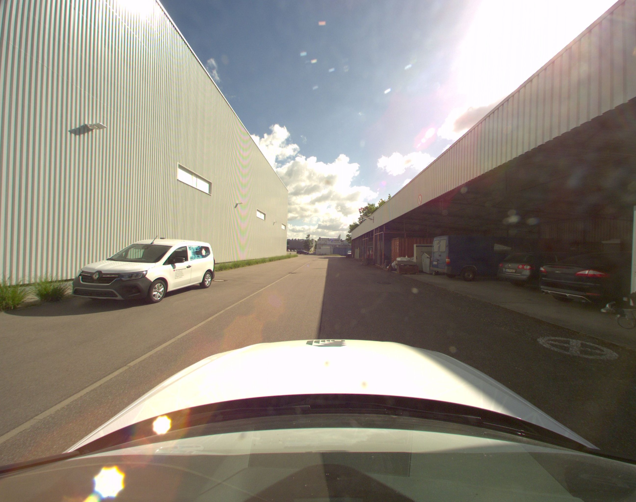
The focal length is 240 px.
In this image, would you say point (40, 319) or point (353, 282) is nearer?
point (40, 319)

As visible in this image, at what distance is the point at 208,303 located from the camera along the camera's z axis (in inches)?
271

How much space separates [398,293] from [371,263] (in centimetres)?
1700

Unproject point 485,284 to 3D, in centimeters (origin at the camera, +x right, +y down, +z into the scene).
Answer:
(725, 153, 1057)

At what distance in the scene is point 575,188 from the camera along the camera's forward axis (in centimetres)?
1252

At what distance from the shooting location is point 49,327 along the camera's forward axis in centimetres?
446

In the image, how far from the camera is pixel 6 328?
14.1 ft

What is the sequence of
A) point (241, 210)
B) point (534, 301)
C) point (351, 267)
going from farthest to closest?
point (241, 210) → point (351, 267) → point (534, 301)

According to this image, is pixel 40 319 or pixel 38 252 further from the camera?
pixel 38 252

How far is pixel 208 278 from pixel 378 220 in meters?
17.7

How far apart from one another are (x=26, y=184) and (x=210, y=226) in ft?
38.1

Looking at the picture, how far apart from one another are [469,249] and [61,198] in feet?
55.5

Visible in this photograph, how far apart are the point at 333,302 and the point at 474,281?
8.47 meters

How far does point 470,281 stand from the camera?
11.7 meters

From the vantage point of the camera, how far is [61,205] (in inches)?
333

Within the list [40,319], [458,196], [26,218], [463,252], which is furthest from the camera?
[458,196]

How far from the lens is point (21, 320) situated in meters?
4.79

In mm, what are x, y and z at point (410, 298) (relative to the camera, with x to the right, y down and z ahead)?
(2763, 1527, 7482)

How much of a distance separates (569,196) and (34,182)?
24501 mm

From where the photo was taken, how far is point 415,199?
13.3 m

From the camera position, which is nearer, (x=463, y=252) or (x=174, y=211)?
(x=463, y=252)

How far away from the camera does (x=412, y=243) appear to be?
1922cm

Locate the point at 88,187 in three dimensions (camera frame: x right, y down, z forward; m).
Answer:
(-9.19, -2.41, 9.36)
